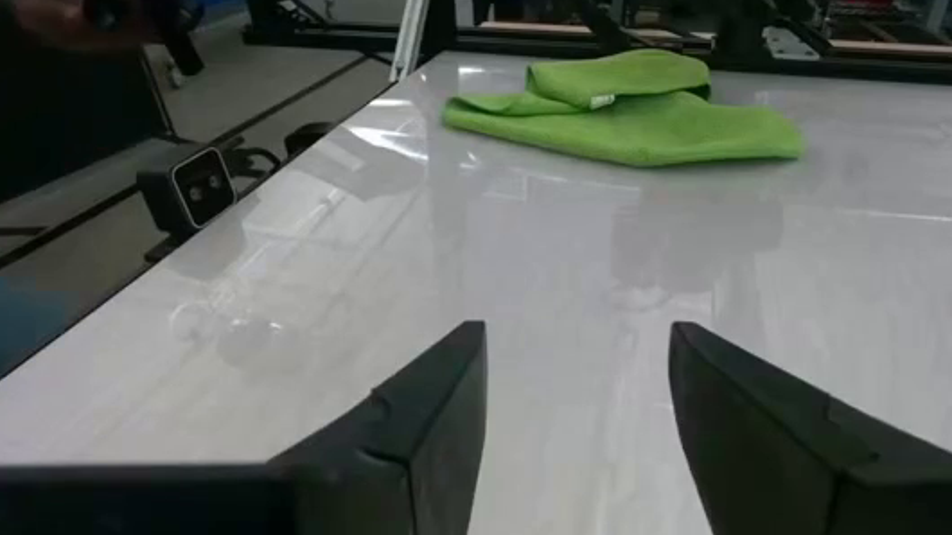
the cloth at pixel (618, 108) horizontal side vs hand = Right.
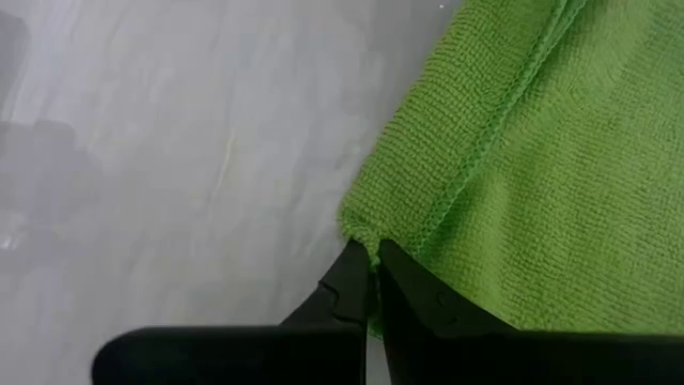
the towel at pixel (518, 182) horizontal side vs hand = Right.
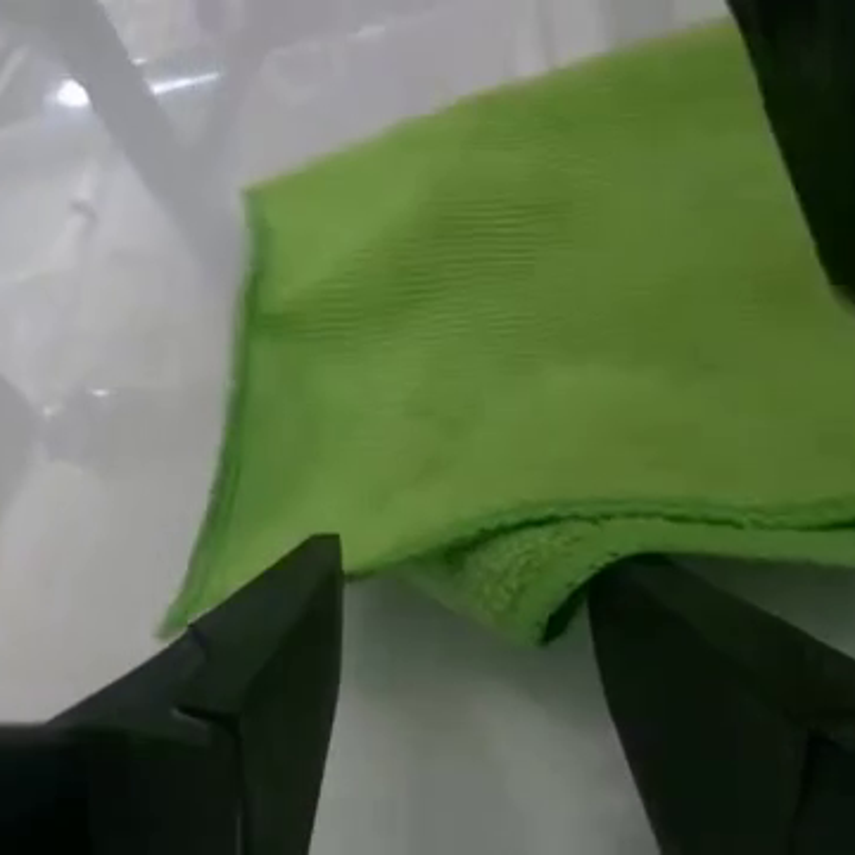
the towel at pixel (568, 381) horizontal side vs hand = Right.
